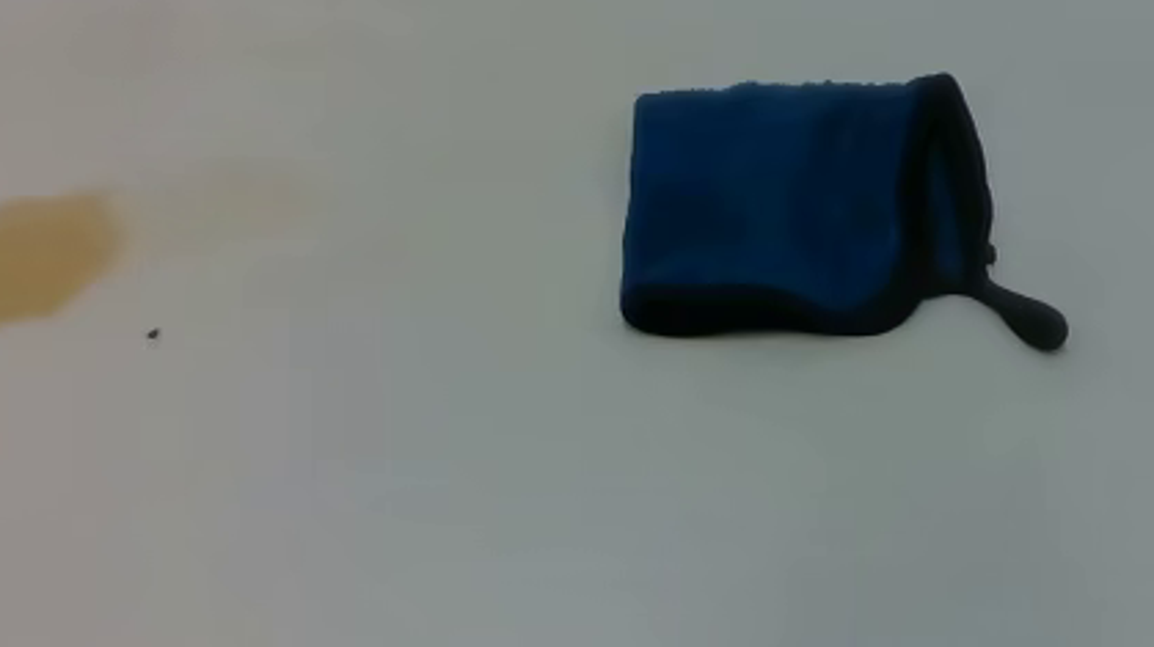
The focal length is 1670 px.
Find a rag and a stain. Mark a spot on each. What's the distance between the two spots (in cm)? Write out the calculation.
Rag: pixel (789, 210), depth ~ 57.5 cm
Stain: pixel (28, 257), depth ~ 58.8 cm
Gap in the image plane ~ 26.5 cm
Depth gap = 58.8 - 57.5 = 1.3 cm
Total distance = sqrt(gap in the image plane**2 + depth gap**2) = sqrt(26.5**2 + 1.3**2) = 26.5 cm
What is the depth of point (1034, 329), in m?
0.56
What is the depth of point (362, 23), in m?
0.65
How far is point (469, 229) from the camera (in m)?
0.59
